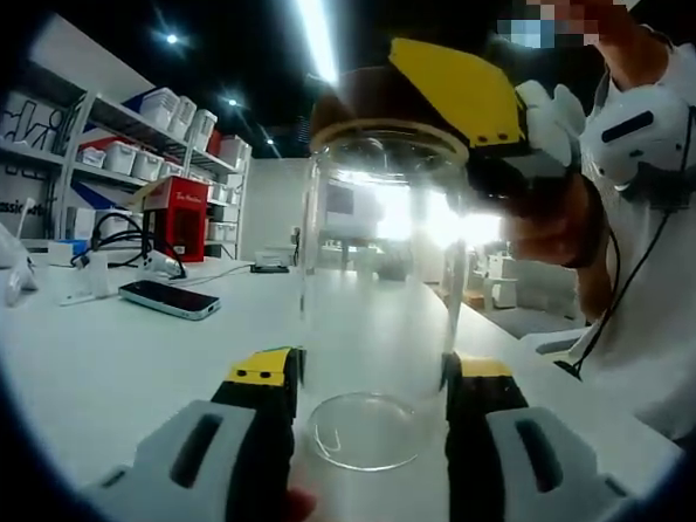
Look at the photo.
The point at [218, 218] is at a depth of 285 cm.
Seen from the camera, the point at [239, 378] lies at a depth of 8 cm.
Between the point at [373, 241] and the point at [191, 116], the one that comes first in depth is the point at [373, 241].
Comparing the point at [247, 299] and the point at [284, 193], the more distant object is the point at [284, 193].
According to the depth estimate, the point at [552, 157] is 8 cm from the camera.
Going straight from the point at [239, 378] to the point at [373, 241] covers 7 cm.
